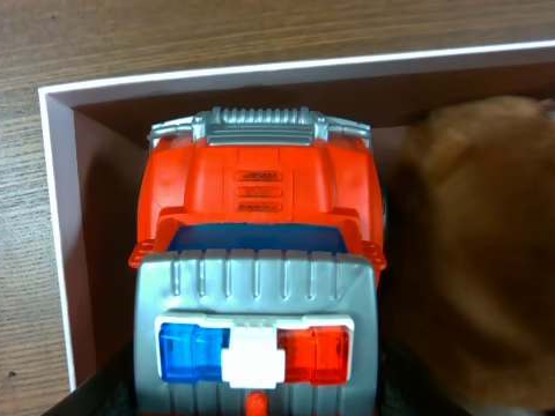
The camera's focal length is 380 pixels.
* **the surface at 162,38 depth value:** 183 mm.
* **the surface at 162,38 to the surface at 352,160 straight line:** 142 mm.
* **more distant: the surface at 352,160 or the surface at 554,22:** The surface at 554,22.
* **camera depth of the surface at 380,119:** 167 mm.
* **depth of the surface at 460,190:** 128 mm.
* **direct distance the surface at 554,22–the surface at 460,190:** 139 mm.
